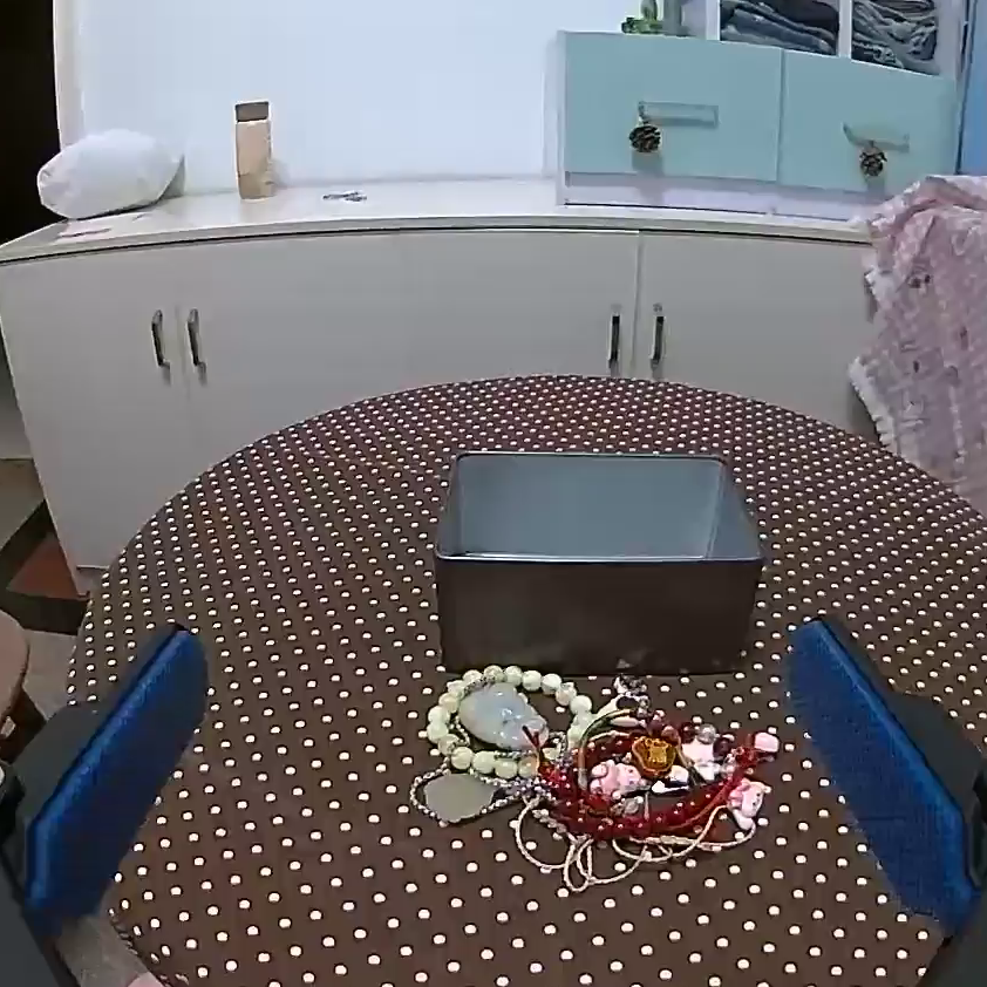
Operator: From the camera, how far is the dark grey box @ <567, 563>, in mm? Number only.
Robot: 290
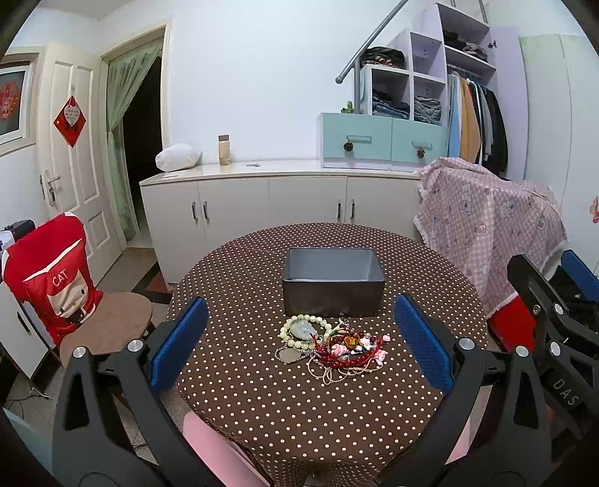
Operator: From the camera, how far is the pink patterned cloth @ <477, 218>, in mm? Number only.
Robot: 713
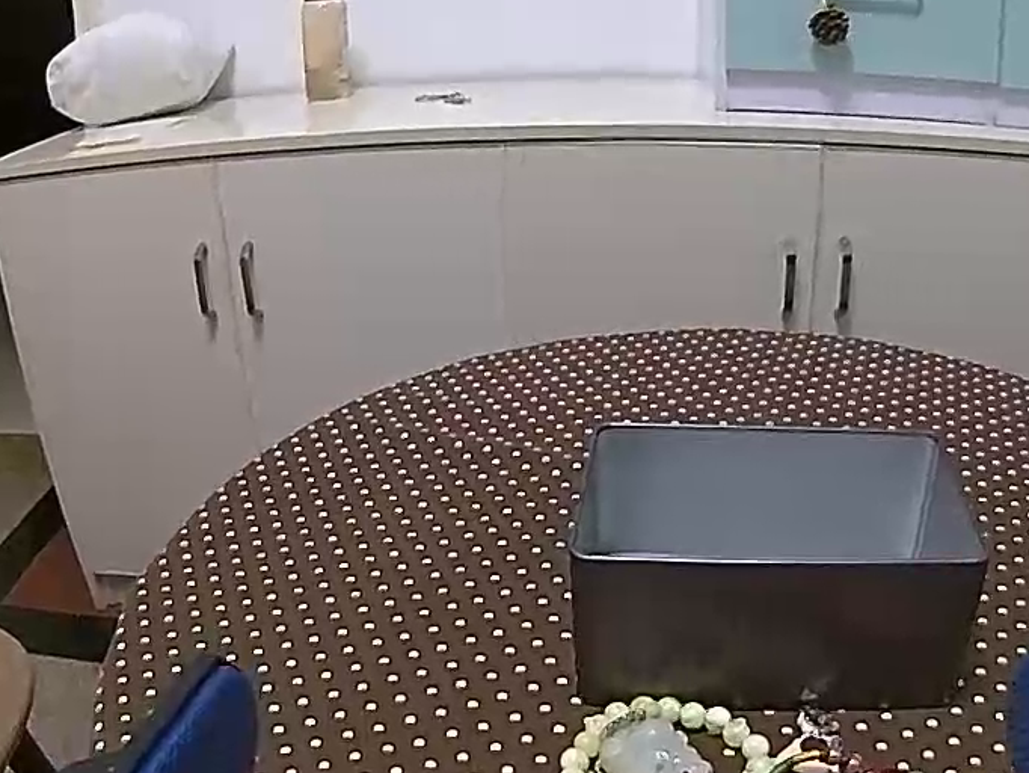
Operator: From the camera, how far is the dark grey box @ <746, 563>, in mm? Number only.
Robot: 291
